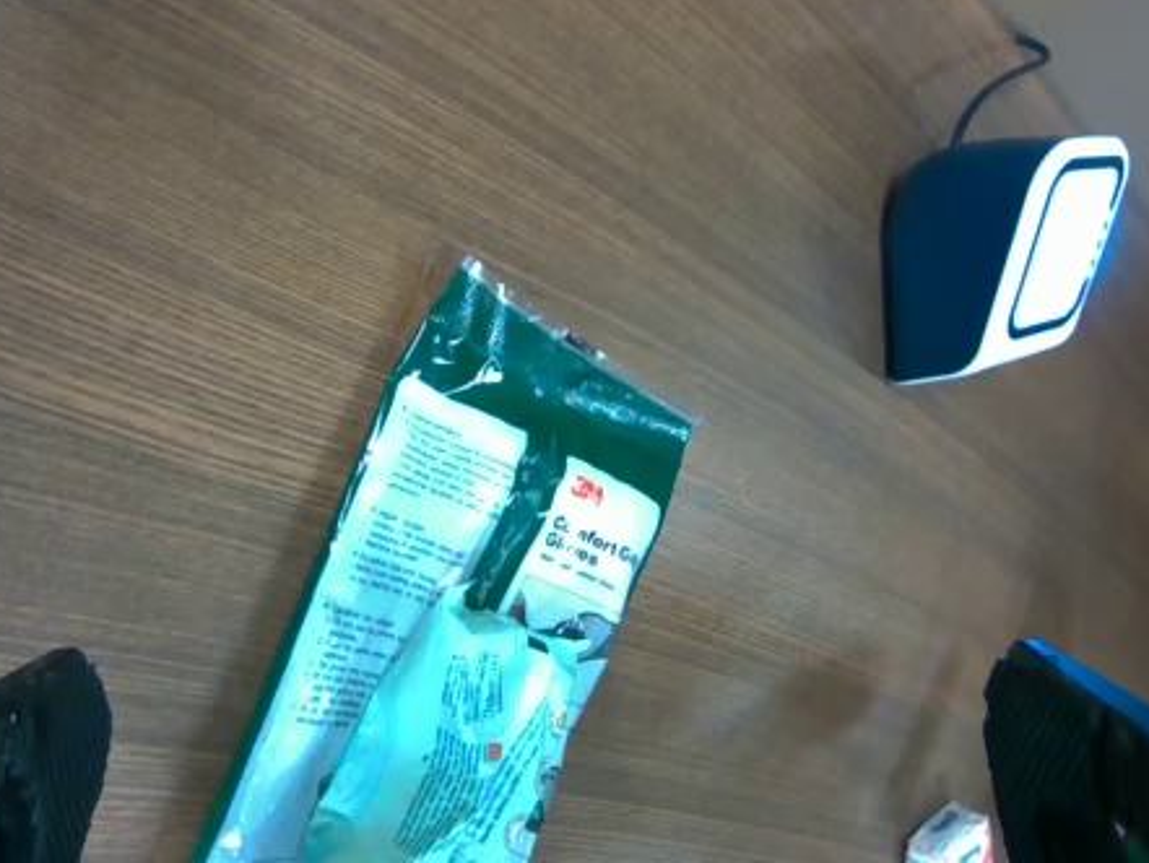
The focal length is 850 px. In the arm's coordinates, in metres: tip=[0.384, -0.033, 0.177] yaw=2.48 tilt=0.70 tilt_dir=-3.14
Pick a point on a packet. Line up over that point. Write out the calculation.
Packet: pixel (508, 495)
Going straight down, the gripper lands at: (194, 480)
Offset right in the picture ≈ 0.103 m
Offset up in the picture ≈ -0.011 m
Picture right, in the arm's axes = (cos(yaw), sin(yaw)) = (cos(2.48), sin(2.48)) = (-0.789, 0.614)
Picture up, in the arm's axes = (-sin(yaw), cos(yaw)) = (-0.614, -0.789)
Move = offset right · picture right + offset up · picture up = 0.103 · (-0.789, 0.614) + (-0.011) · (-0.614, -0.789) = (-0.075, 0.072) m
Target = tip + move = (0.384, -0.033) + (-0.075, 0.072) = (0.309, 0.039) m
Distance to move = √((-0.075)² + 0.072²) = 0.104 m
Lined up to begin with (within 0.02 m)? 0.104 ≥ 0.02, so no
